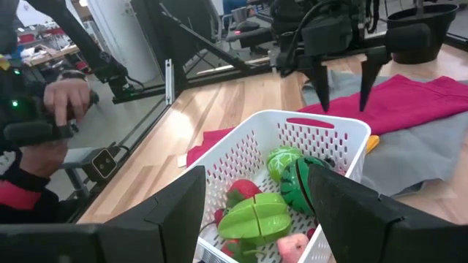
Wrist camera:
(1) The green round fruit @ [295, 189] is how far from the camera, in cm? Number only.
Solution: 25.4
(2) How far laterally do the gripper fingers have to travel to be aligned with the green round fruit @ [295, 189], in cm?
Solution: 5.3 right
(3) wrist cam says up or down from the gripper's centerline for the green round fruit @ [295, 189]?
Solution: down
